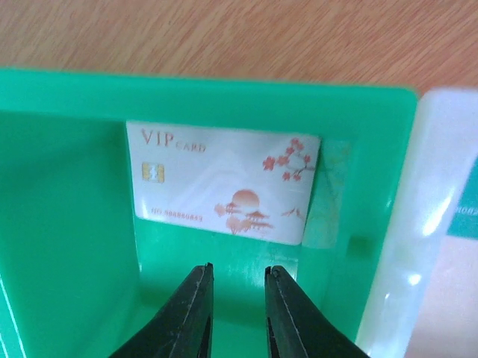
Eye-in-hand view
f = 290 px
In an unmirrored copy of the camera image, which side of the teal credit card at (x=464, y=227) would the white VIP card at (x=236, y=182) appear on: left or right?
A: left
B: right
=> A
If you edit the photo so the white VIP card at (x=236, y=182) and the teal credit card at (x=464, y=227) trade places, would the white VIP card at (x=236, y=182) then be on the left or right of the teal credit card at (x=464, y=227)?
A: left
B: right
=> B
